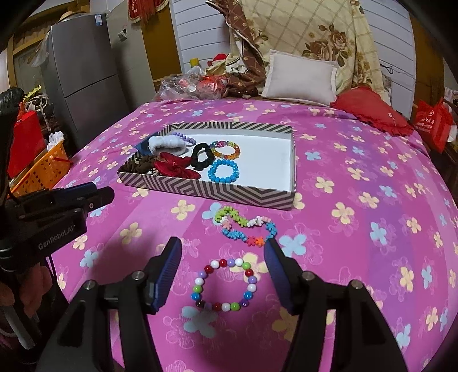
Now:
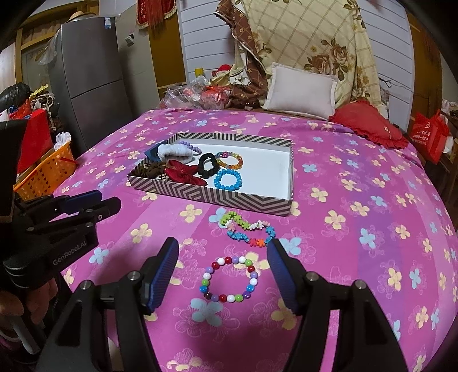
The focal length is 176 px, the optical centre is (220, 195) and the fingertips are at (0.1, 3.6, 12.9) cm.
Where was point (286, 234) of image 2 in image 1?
[289, 230]
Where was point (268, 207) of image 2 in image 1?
[268, 201]
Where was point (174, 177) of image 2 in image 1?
[164, 171]
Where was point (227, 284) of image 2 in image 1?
[222, 289]
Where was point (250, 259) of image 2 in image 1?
[249, 262]
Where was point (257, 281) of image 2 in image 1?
[255, 287]
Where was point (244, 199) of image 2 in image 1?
[241, 191]
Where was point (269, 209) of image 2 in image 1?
[269, 203]
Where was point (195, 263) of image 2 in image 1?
[187, 266]
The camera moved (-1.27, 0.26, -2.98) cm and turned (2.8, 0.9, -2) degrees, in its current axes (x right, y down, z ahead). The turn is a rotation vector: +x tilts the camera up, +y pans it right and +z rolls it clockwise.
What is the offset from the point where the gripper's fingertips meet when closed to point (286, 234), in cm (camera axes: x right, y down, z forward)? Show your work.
Match in image 1: (289, 230)
Lens distortion: small
With the camera's turn undone = (289, 230) rotated by (-2.8, -0.9, 2) degrees = (285, 241)
Shift in y = 241 - 234 = 7 px, too small to triangulate
Depth by eye ~ 24.2 cm
Right of the camera ~ 9.7 cm
Down from the camera ~ 5.7 cm
From the fingertips = (right, down, depth) - fingertips = (9.7, 5.7, 24.2) - (0.1, 3.6, 12.9) = (9.6, 2.1, 11.3) cm
If I closed now, would that point be between the fingertips? no
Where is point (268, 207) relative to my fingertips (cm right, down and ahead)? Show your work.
Match in image 1: (268, 201)
Lens distortion: small
With the camera's turn undone = (268, 201) rotated by (-2.8, -0.9, 2) degrees = (265, 211)
Shift in y = 211 - 207 = 4 px, too small to triangulate
Depth by eye ~ 26.3 cm
Right of the camera ~ 7.4 cm
Down from the camera ~ 1.9 cm
From the fingertips = (right, down, depth) - fingertips = (7.4, 1.9, 26.3) - (0.1, 3.6, 12.9) = (7.3, -1.7, 13.4) cm
If I closed now, would that point be between the fingertips? no
